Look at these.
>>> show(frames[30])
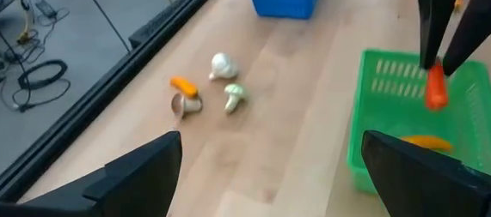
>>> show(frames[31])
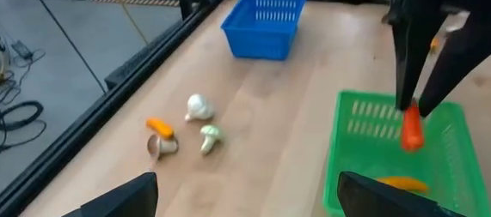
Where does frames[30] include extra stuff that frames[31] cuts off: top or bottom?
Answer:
Bottom
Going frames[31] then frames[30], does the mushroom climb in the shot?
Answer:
Yes
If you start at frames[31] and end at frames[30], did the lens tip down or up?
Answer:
Down
